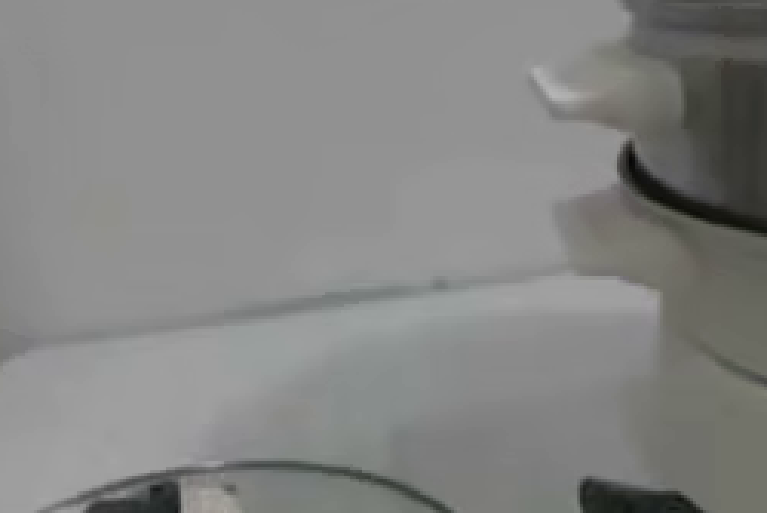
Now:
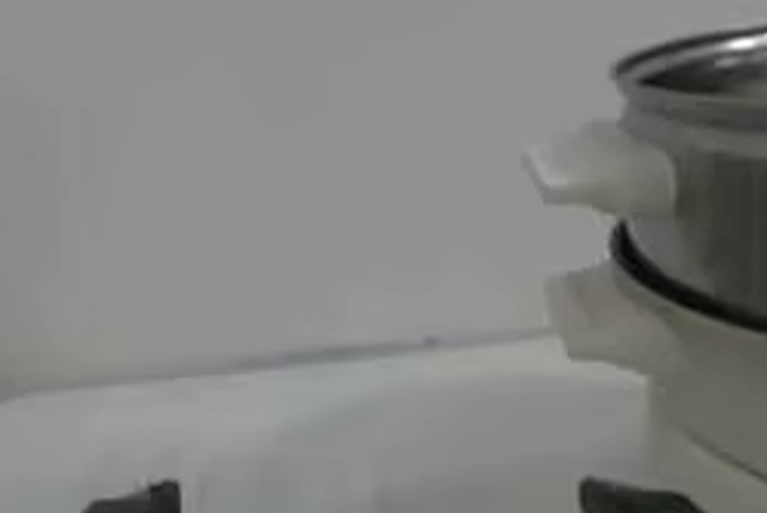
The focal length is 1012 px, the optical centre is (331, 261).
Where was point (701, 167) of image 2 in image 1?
[708, 76]
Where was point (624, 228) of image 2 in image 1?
[631, 149]
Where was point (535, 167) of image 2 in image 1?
[540, 86]
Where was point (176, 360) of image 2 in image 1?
[185, 310]
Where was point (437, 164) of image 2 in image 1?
[440, 105]
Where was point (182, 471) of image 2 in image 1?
[195, 422]
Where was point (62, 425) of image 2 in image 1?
[75, 376]
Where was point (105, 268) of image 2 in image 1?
[112, 220]
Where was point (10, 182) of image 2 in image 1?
[14, 136]
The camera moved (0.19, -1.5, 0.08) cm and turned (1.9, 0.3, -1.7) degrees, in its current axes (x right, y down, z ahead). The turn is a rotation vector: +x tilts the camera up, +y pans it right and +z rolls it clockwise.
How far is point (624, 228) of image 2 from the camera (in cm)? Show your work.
Match in image 1: (631, 149)
Lens distortion: small
Without the rotation = (631, 149) rotated by (-1.9, -0.3, 1.7) degrees = (627, 192)
Shift in y = 192 - 228 = -36 px
Pixels from centre = 192 - 261 = -69 px
Depth = (focal length * move down - pixels from centre * move ahead) / shift = (1012 * (-1.5) - (-69) * 0.08) / (-36) = (-1518 - (-5.52)) / (-36) = -1512.48 / (-36) = 42.0 cm
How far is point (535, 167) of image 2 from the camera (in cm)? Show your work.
Match in image 1: (540, 86)
Lens distortion: small
Without the rotation = (540, 86) rotated by (-1.9, -0.3, 1.7) degrees = (538, 127)
Shift in y = 127 - 167 = -40 px
Pixels from centre = 127 - 261 = -134 px
Depth = (focal length * move down - pixels from centre * move ahead) / shift = (1012 * (-1.5) - (-134) * 0.08) / (-40) = (-1518 - (-10.72)) / (-40) = -1507.28 / (-40) = 37.7 cm
